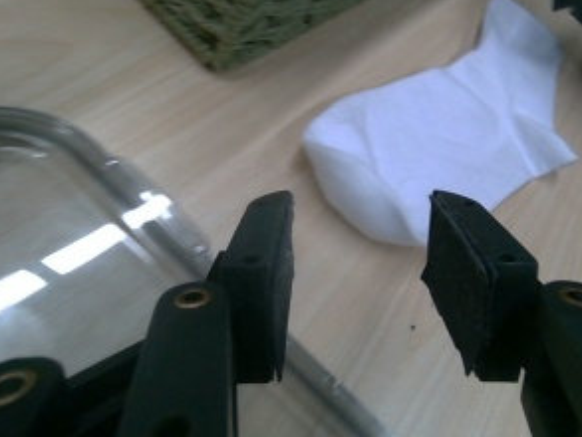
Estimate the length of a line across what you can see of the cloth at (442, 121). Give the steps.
Physical size ≈ 8.1 cm
Edges: (411, 75), (498, 203)
Apparent size = sqrt((498 - 411)^2 + (203 - 75)^2) = 155 px
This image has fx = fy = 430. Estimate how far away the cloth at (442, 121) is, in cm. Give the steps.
Distance = focal length * physical size / apparent size = 430 * 8.1 / 155 = 22.5 cm
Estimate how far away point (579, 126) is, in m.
0.305
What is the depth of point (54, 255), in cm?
12.0
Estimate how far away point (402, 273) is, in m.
0.175
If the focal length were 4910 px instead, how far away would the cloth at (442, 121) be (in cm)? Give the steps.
Distance = focal length * physical size / apparent size = 4910 * 8.1 / 155 = 256.6 cm
